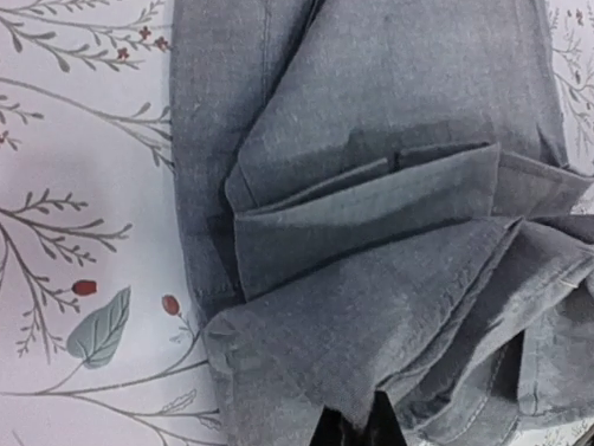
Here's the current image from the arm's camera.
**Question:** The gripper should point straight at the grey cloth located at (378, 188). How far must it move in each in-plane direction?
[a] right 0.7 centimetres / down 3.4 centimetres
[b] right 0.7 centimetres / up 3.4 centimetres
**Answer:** b

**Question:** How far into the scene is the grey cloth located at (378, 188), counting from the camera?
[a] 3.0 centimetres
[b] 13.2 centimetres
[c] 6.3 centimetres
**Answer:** b

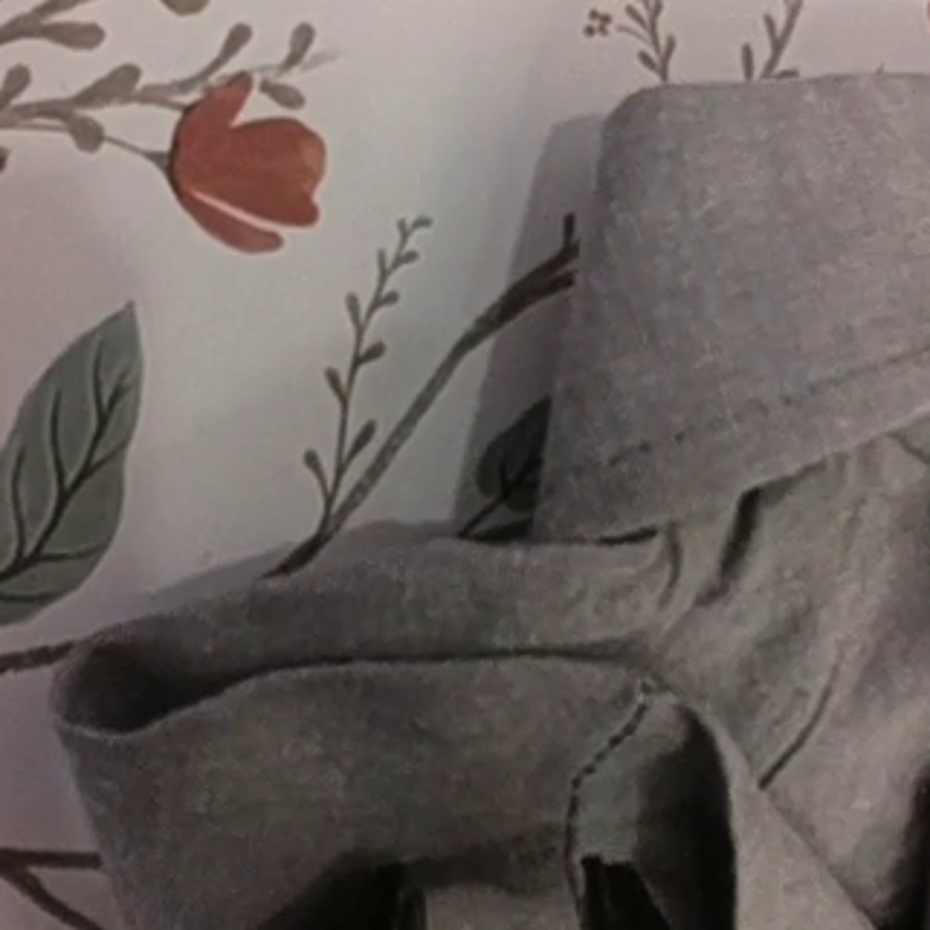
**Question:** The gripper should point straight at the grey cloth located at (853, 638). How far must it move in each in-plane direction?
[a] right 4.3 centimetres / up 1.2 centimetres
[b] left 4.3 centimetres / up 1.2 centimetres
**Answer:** a

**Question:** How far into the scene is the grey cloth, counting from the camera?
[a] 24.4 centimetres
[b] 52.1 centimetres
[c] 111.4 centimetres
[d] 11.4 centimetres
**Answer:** d

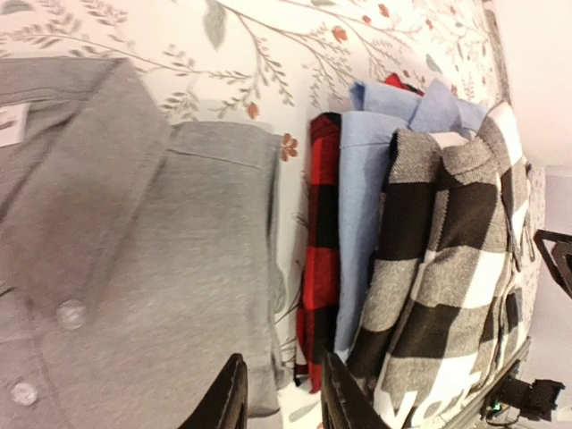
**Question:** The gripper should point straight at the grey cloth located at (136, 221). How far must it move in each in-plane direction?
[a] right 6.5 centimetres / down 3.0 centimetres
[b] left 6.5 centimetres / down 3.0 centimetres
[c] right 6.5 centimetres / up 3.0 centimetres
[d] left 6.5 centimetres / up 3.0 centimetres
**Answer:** d

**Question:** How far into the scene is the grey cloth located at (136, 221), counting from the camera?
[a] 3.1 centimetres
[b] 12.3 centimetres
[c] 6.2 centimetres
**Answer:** b

